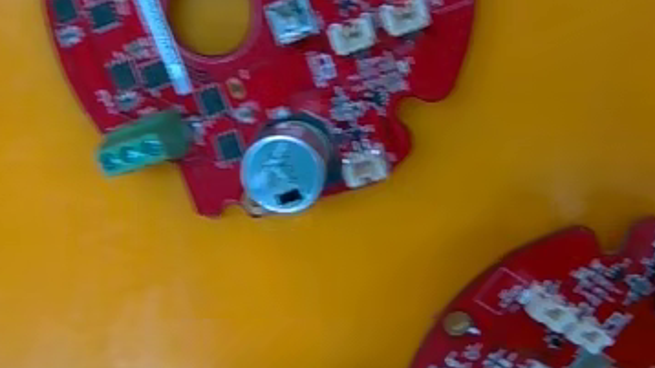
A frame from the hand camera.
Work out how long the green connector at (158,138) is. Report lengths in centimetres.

2.0 cm

